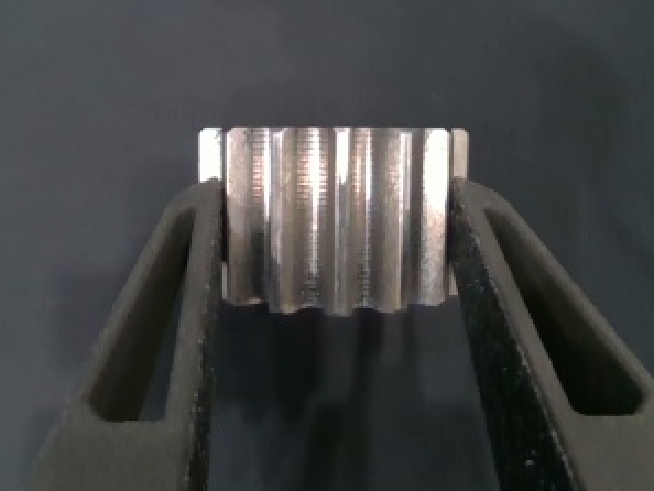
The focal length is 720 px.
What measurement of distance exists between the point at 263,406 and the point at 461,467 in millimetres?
51

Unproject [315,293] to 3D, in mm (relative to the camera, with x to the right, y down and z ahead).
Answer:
(-2, 8, 117)

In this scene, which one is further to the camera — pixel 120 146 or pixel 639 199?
pixel 639 199

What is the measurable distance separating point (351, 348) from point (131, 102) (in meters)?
0.079

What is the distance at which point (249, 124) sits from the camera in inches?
6.71

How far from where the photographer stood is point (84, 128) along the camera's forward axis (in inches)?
6.43

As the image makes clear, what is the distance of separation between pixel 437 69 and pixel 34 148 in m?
0.099

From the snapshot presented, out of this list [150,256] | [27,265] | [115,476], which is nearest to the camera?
[115,476]

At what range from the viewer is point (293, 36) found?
0.172 metres

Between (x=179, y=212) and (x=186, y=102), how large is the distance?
67 mm

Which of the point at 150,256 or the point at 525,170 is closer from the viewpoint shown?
the point at 150,256

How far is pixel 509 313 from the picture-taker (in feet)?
0.300

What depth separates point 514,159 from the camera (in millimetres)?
182

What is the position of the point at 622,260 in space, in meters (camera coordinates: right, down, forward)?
(0.073, 0.004, 0.186)

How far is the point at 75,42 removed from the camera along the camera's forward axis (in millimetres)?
162

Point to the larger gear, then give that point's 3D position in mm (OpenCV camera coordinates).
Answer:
(338, 216), at (1, -5, 114)

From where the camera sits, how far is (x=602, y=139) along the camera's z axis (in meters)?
0.186

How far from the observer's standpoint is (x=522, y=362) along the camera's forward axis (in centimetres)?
8.5
